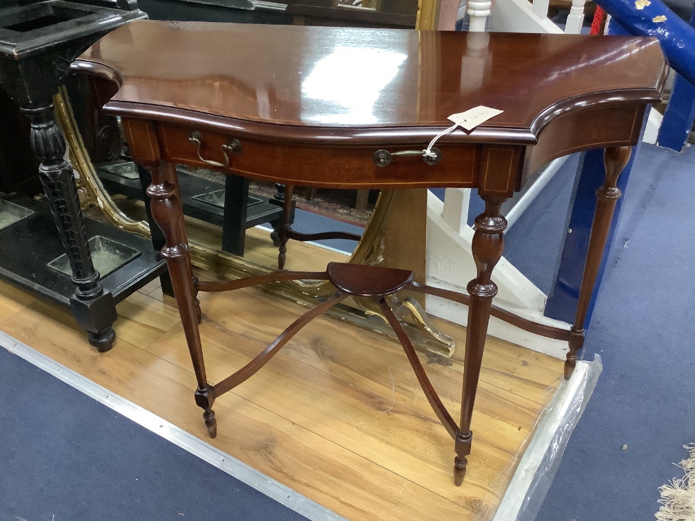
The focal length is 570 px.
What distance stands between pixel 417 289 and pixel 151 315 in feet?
2.64

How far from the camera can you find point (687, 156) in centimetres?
251

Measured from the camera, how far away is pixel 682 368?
1.44 metres

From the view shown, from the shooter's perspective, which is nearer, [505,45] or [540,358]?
[505,45]

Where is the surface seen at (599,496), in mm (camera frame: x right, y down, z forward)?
(512, 480, 1152)

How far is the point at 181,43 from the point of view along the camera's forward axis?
1.11 meters

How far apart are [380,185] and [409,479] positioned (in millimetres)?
671

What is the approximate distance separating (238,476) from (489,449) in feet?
1.80

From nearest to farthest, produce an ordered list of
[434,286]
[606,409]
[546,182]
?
[606,409] → [434,286] → [546,182]

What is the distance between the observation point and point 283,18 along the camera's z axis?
1556 millimetres

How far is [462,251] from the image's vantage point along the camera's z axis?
5.03 feet

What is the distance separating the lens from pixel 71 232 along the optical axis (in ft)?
4.44

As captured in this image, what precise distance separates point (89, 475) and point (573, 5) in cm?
190

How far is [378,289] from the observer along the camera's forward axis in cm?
123

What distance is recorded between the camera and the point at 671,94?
8.06 ft

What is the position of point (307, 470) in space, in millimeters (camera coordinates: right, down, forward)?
(-84, 447, 1208)

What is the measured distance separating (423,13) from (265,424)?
1019mm

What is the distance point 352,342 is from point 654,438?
0.75 metres

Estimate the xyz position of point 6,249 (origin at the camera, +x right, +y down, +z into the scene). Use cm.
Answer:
(-101, -3, 167)

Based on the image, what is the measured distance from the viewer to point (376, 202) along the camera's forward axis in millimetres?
1481

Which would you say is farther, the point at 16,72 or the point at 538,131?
the point at 16,72

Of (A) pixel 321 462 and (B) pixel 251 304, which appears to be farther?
(B) pixel 251 304

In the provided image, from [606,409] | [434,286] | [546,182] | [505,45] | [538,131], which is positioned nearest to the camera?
[538,131]
